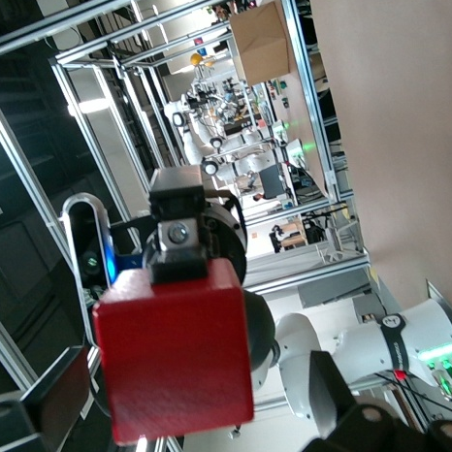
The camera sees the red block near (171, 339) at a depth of 14.9 centimeters.
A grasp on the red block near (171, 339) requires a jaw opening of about 5.8 centimeters.
